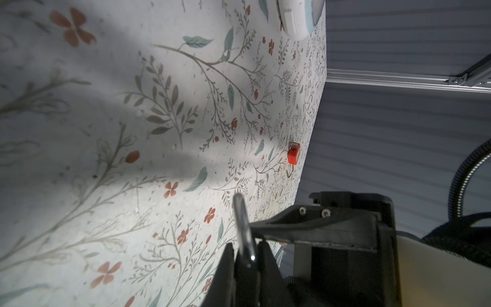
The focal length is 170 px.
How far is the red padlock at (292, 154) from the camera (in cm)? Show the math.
Actual size ~ 5.9 cm
Edge pixels: (291, 164), (295, 142)
Size in pixels = sqrt((295 - 291)**2 + (164 - 142)**2) = 22 px
Depth = focal length * actual size / size in pixels = 170 * 5.9 / 22 = 45.6 cm
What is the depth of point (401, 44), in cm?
53.1
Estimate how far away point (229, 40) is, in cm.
14.5
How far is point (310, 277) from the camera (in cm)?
13.6
